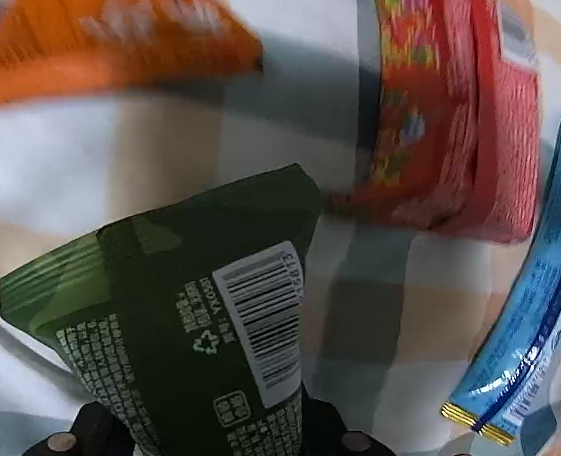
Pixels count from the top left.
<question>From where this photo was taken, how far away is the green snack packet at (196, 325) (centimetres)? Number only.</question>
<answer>7.1</answer>
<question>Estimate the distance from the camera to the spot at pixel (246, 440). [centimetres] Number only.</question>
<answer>7.5</answer>
